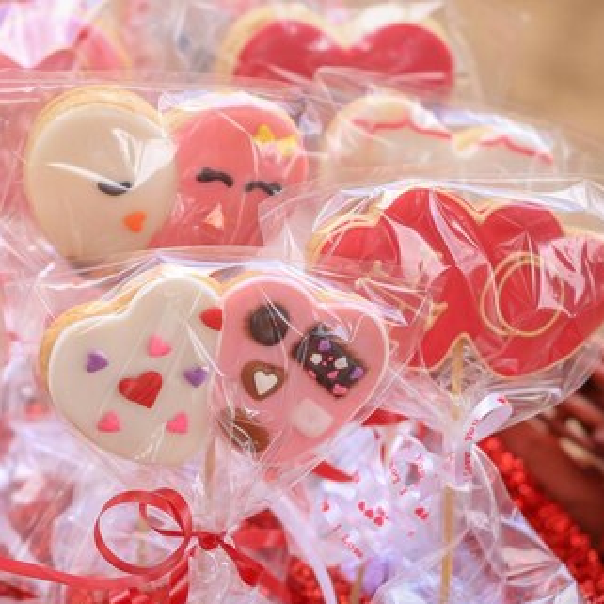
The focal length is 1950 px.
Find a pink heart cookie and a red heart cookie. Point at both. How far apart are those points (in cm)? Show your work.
Pink heart cookie: pixel (294, 365), depth ~ 54.5 cm
Red heart cookie: pixel (490, 275), depth ~ 56.8 cm
Offset in the image plane ~ 6.4 cm
Depth offset = 56.8 - 54.5 = 2.3 cm
Distance = sqrt(offset in the image plane**2 + depth offset**2) = sqrt(6.4**2 + 2.3**2) = 6.8 cm
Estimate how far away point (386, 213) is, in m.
0.564
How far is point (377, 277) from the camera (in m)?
0.555
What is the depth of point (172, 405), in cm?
54.5
